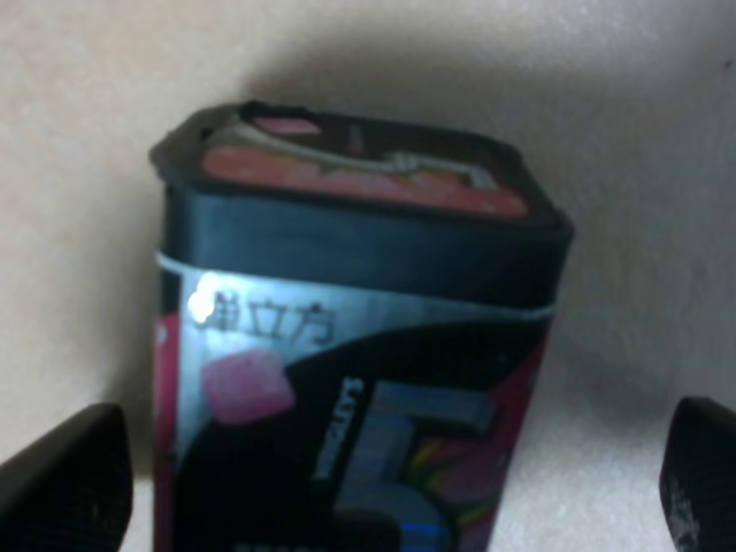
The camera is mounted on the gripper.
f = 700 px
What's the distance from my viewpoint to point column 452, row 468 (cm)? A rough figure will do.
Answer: 8 cm
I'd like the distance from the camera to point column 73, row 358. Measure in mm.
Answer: 118 mm
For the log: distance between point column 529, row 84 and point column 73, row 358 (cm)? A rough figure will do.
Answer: 9 cm
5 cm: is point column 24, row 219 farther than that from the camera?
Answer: yes
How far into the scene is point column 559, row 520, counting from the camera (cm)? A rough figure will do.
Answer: 13 cm
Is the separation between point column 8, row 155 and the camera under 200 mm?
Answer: yes
